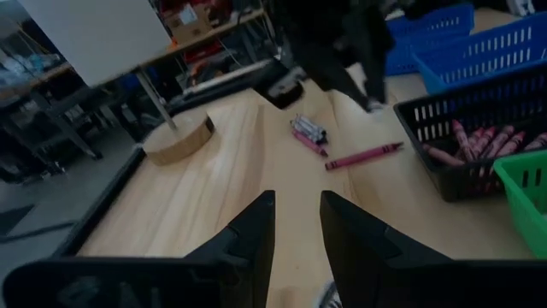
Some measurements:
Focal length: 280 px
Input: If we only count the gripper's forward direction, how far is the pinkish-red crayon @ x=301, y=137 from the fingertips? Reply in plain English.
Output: Approx. 29.0 centimeters.
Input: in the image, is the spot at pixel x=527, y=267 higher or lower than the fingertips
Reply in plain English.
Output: In the image, the spot at pixel x=527, y=267 appears lower than the fingertips.
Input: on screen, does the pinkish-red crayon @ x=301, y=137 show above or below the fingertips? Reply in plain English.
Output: In the photo, the pinkish-red crayon @ x=301, y=137 is above the fingertips.
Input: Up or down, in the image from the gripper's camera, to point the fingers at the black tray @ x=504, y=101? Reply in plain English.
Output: I'd say up.
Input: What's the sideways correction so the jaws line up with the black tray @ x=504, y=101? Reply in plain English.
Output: About 21.4 centimeters to the right, I think.
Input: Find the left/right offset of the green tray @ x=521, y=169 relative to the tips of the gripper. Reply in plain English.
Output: I'd say 15.5 centimeters to the right.
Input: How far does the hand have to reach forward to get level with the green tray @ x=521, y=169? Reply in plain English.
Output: Roughly 7.4 centimeters.
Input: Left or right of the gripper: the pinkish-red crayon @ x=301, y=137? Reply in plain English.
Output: Right, as far as I can tell.
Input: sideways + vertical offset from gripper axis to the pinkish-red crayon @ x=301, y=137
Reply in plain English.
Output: It's 2.6 centimeters to the right and 5.5 centimeters down in the gripper's frame.
